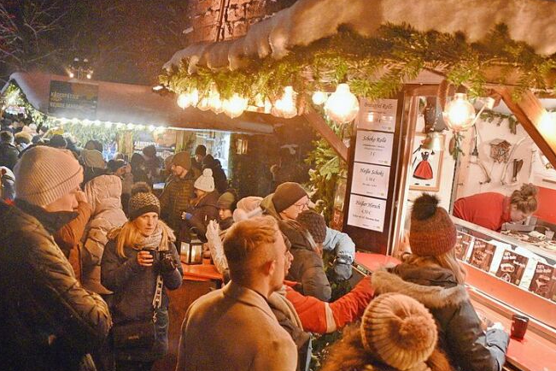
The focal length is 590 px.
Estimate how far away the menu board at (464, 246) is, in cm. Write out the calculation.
Edge pixels: (466, 233), (461, 261)
Physical size ≈ 32.0 cm
Size in pixels = √((466 - 461)² + (261 - 233)²) = 28 px
Depth = focal length × physical size / size in pixels = 590 × 32.0 / 28 = 674.3 cm
